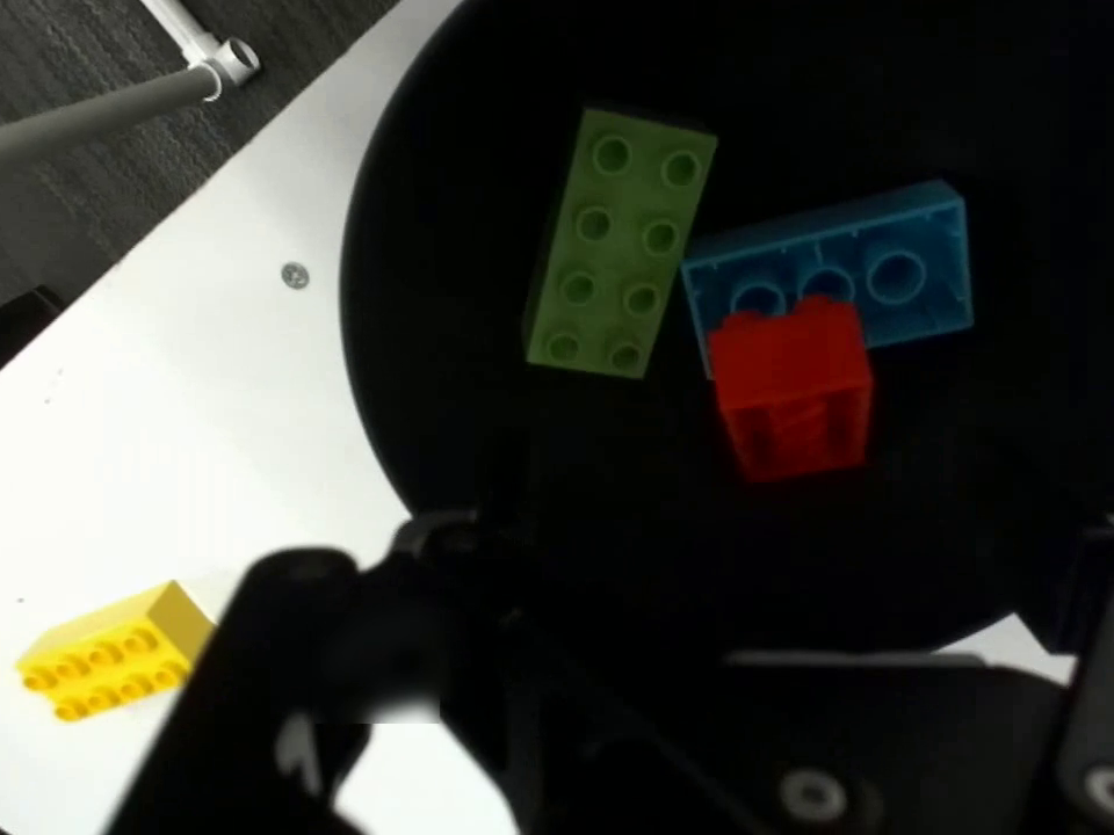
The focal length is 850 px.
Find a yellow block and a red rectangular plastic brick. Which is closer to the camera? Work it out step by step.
Yellow block: pixel (114, 656), depth ≈ 29.2 cm
Red rectangular plastic brick: pixel (789, 361), depth ≈ 18.4 cm
Comparison: 18.4 < 29.2
Answer: red rectangular plastic brick
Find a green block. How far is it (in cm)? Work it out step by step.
Position in the image: (639, 160)
Endpoints: (580, 371), (651, 122)
Size in pixels = √((651 − 580)² + (371 − 122)²) = 259 px
True size ≈ 5.8 cm
Distance = focal length × true size ÷ size in pixels = 850 × 5.8 ÷ 259 = 19.0 cm
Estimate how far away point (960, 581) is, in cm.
20.1
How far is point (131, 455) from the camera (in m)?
0.278
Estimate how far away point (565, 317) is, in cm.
19.8
